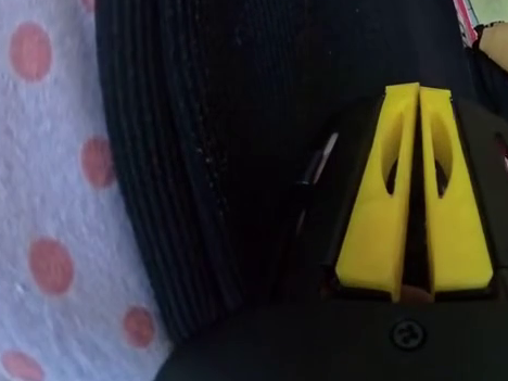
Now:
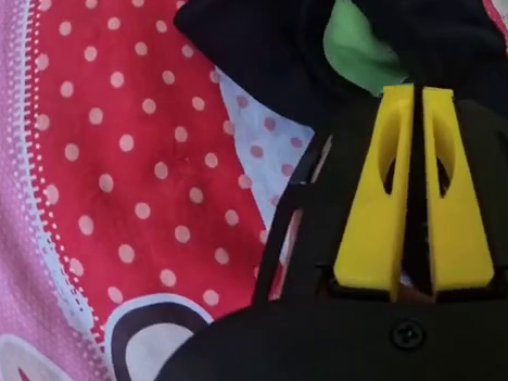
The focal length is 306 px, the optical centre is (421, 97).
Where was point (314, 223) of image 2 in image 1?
on the gripper
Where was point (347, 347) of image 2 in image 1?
on the gripper
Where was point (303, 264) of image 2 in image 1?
on the gripper
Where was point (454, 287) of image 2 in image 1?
on the gripper
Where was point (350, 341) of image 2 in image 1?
on the gripper
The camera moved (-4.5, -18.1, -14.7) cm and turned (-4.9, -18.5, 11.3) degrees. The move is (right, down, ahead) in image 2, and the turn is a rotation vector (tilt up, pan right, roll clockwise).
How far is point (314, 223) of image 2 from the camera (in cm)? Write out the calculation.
In image 1: it moves with the camera, so can't triangulate
Depth by eye ≈ 7.1 cm
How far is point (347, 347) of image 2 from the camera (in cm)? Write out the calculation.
In image 1: it moves with the camera, so can't triangulate
Depth by eye ≈ 4.3 cm
